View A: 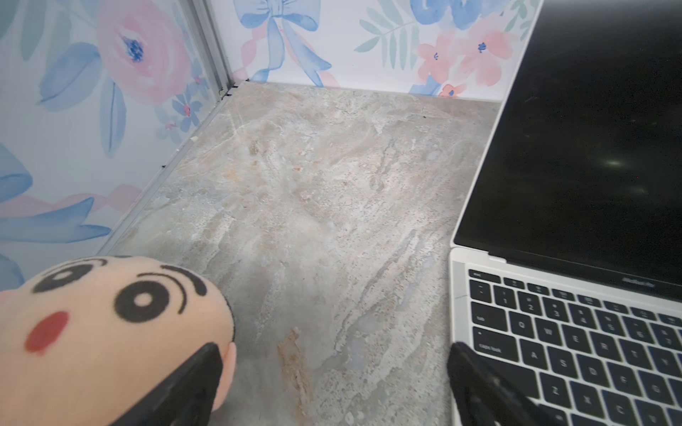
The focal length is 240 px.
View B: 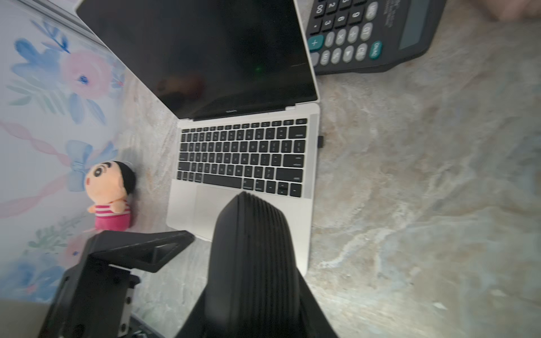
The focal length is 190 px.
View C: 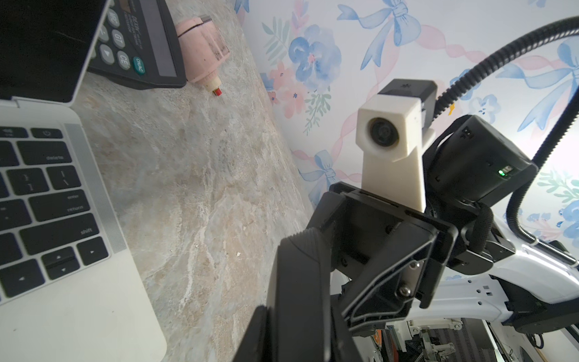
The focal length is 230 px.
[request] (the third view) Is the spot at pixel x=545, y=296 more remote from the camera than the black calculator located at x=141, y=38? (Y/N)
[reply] Y
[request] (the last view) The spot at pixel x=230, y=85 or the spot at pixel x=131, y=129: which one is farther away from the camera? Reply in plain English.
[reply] The more distant is the spot at pixel x=230, y=85.
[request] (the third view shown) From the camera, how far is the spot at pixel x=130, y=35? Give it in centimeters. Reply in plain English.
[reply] Approximately 25.5 cm.
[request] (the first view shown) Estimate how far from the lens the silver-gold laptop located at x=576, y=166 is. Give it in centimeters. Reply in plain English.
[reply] Depth: 17.7 cm.
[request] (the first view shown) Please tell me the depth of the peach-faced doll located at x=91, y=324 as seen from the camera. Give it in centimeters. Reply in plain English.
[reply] It's roughly 10.9 cm from the lens.
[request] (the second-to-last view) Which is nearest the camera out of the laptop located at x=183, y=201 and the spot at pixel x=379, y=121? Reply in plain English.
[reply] I'd say the spot at pixel x=379, y=121.
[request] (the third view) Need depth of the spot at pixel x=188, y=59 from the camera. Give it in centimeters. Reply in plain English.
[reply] Approximately 32.2 cm.
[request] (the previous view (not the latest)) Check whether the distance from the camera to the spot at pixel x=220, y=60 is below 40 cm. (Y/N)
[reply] Y
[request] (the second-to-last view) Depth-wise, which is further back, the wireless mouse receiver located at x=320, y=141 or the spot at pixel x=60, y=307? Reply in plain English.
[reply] The wireless mouse receiver located at x=320, y=141 is the more distant one.
